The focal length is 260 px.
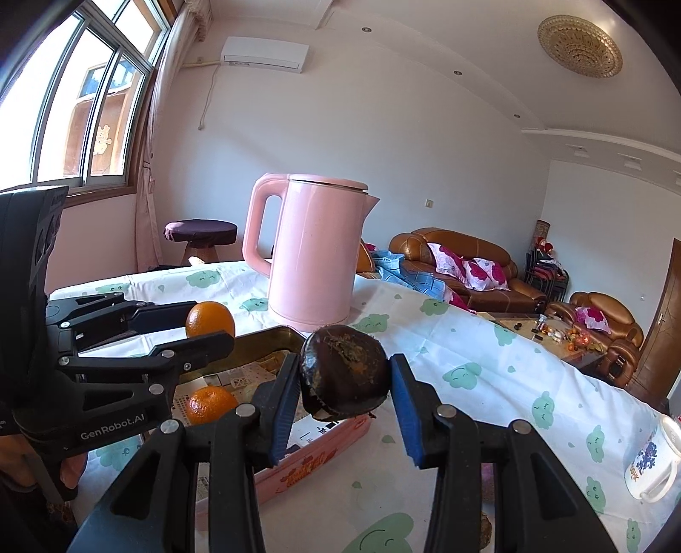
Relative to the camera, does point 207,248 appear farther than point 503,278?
No

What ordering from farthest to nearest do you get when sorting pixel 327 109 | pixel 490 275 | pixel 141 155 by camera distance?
pixel 490 275
pixel 327 109
pixel 141 155

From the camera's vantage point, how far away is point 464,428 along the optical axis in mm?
65

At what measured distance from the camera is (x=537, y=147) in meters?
2.929

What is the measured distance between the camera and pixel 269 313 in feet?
1.359

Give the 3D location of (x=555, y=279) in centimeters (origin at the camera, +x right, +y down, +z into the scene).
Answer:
(305.0, -19.3, 285.9)

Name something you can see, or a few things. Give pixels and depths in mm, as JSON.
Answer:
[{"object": "dark fruit", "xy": [344, 378], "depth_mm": 100}]

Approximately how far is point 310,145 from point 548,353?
8.071ft

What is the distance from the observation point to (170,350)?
0.111 metres

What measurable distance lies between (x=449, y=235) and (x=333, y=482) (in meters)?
2.963

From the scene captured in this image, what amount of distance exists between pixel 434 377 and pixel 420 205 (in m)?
2.748

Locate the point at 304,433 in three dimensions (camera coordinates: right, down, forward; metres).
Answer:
(-0.036, 0.128, 0.213)

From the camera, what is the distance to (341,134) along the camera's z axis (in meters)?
2.209

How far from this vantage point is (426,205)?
2.766 m

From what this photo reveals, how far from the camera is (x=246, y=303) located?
425 millimetres

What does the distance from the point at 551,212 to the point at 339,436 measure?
4919 millimetres

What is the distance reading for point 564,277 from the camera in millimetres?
2874

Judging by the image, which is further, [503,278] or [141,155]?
[503,278]
